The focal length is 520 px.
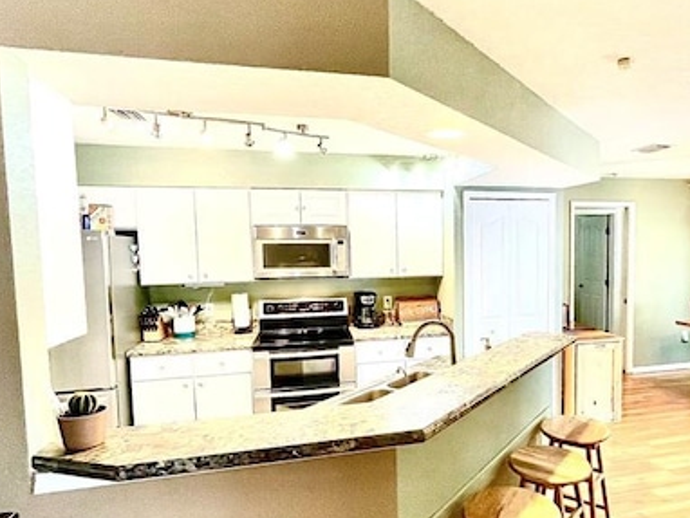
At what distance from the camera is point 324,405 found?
1853 mm

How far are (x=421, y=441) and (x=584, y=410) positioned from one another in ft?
11.7

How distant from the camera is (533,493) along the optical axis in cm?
177

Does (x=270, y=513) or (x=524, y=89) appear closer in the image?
(x=270, y=513)

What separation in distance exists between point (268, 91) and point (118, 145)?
3062mm

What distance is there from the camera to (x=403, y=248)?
4.41 m

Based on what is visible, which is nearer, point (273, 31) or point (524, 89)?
point (273, 31)

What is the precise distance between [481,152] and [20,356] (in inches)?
77.5

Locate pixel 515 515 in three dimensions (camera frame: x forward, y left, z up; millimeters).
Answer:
(1668, -587, -882)

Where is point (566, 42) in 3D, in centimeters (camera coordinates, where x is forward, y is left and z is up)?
(172, -77, 75)

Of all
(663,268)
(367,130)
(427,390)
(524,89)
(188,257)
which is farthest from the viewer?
(663,268)

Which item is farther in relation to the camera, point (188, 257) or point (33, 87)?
point (188, 257)

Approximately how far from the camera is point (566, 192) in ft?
18.5

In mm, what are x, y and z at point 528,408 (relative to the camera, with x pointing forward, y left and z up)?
(2585, -974, -796)

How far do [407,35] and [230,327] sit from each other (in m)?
3.47

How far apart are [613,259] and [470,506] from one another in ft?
17.0

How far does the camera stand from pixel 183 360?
397cm

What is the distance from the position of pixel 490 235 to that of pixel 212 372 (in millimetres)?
2527

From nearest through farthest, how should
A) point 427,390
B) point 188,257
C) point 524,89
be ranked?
point 427,390 → point 524,89 → point 188,257

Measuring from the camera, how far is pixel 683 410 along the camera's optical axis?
445cm

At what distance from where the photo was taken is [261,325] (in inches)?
172

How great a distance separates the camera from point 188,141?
4.04 meters

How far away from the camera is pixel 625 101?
2.41m
